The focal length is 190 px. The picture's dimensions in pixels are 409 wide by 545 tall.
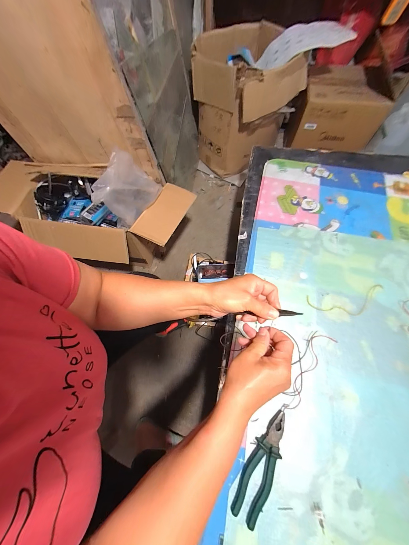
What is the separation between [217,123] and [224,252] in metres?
0.604

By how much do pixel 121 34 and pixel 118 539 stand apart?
3.017 feet

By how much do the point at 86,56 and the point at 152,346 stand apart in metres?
0.863

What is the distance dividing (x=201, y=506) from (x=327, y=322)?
1.517 feet

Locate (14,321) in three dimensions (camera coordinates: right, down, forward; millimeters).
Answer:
(-177, 45, 176)

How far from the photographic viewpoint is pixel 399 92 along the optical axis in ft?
3.292

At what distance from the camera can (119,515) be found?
0.196 m

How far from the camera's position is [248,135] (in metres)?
0.890

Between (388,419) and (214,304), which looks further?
(388,419)

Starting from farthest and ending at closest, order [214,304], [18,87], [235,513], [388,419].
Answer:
[18,87], [388,419], [235,513], [214,304]

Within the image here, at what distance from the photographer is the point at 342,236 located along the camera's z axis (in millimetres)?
606

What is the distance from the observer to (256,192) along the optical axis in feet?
2.285

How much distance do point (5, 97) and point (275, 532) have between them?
1.228 m

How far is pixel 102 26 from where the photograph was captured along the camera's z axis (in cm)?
41.2

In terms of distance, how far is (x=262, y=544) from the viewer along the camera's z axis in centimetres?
34.1

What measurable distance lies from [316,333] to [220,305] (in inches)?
13.99

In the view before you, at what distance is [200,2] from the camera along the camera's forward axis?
0.920m

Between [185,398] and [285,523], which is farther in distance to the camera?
[185,398]

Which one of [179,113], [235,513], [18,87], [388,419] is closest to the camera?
[235,513]

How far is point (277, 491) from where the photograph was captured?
0.368 metres

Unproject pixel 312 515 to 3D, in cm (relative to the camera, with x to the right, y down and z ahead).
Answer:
(20.3, 45.6, 35.5)

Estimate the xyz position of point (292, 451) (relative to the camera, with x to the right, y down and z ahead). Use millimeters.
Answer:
(181, 369, 389)

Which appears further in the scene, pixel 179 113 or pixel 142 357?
pixel 179 113
